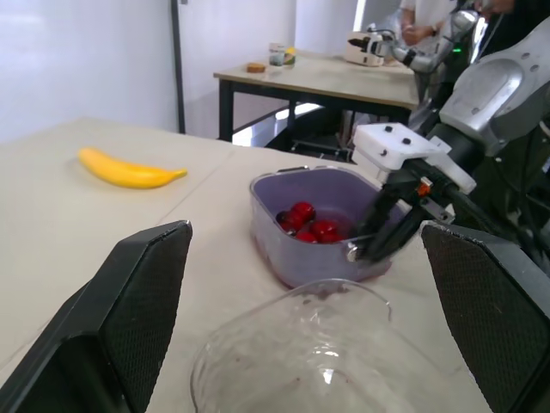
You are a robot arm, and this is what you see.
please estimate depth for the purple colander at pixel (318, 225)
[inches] 15.7 inches
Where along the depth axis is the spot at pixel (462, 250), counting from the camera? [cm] 7.9 centimeters
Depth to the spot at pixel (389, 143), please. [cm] 23.9 centimeters
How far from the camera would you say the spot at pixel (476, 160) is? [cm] 26.7 centimeters
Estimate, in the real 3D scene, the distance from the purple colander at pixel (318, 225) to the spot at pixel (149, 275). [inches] 13.2 inches
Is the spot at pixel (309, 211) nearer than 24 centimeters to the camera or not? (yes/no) No
